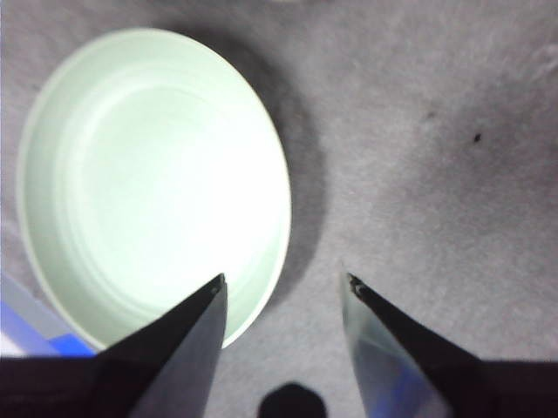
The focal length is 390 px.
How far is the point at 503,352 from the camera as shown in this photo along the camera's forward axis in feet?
0.636

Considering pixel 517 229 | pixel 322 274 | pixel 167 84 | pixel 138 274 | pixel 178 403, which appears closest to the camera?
pixel 178 403

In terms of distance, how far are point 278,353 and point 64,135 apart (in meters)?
0.210

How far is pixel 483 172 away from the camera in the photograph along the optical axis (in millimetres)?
189

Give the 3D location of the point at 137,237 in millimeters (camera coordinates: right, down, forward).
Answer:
(-103, 21, 273)

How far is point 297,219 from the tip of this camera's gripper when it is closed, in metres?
0.093

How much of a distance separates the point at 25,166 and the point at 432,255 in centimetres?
28.7

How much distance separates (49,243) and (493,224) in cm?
29.9

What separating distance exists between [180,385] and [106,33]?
0.260 m

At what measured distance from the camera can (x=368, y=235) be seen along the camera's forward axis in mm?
209

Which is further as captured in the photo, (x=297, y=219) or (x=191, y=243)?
(x=191, y=243)

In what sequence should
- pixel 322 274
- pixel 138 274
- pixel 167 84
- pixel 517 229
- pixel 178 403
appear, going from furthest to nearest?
pixel 138 274 > pixel 167 84 > pixel 322 274 > pixel 517 229 > pixel 178 403

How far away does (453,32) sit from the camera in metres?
0.190

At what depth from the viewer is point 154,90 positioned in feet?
0.828

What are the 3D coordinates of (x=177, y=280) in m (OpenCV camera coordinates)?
(-0.072, 0.049, 0.262)

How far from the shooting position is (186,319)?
0.314 feet

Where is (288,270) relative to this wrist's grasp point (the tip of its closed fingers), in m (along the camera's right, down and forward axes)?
(0.001, 0.011, 0.097)

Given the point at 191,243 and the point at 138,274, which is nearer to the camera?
the point at 191,243

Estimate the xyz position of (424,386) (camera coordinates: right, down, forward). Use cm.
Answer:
(2.6, 3.4, 7.5)

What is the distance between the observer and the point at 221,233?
0.245 metres

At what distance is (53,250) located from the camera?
0.297m

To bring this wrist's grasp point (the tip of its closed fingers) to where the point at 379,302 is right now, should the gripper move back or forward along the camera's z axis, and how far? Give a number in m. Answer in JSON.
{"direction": "back", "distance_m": 0.026}

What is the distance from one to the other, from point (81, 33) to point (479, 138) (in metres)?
0.266

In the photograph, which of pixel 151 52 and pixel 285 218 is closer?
pixel 285 218

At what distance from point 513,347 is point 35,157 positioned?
12.88 inches

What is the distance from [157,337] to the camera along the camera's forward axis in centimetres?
8.7

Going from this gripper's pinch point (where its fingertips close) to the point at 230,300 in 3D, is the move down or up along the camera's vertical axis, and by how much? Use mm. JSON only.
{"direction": "down", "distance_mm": 30}
